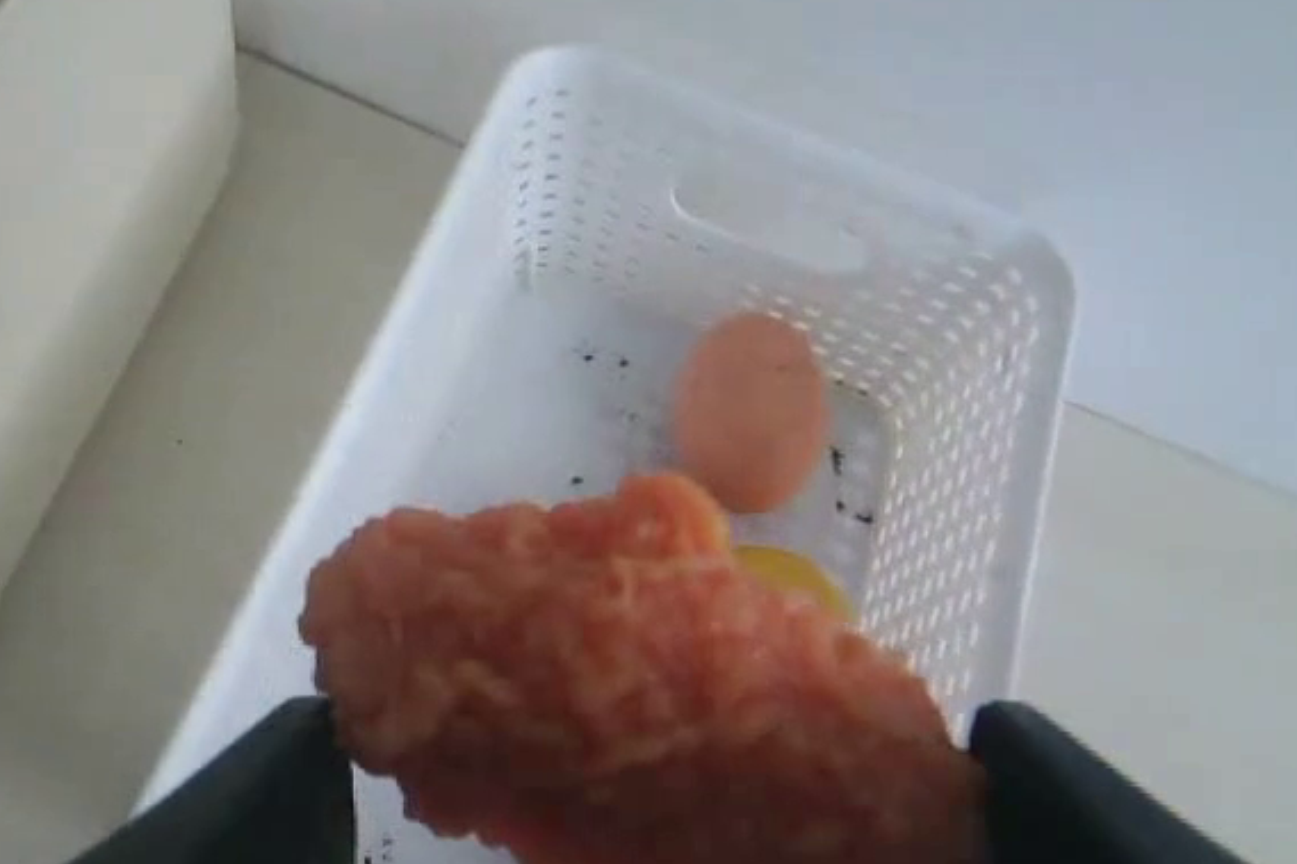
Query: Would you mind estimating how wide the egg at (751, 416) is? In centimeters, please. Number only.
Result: 4.1
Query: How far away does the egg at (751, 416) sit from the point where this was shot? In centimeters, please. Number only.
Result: 29.6
